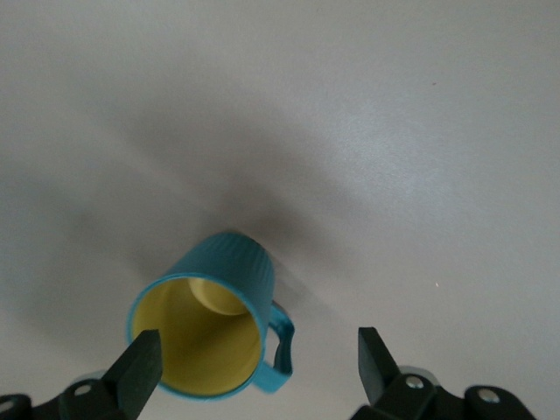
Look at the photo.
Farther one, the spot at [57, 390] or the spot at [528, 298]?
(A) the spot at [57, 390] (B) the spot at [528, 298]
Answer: (A)
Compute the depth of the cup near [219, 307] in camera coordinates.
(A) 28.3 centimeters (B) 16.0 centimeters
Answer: (A)
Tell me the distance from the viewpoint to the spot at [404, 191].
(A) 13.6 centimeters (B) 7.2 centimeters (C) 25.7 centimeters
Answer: (C)
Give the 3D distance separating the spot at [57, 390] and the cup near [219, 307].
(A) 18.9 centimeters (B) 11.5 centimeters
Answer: (A)
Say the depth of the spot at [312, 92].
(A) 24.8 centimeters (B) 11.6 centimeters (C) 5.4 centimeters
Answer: (A)
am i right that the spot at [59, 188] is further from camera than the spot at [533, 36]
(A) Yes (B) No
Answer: (A)
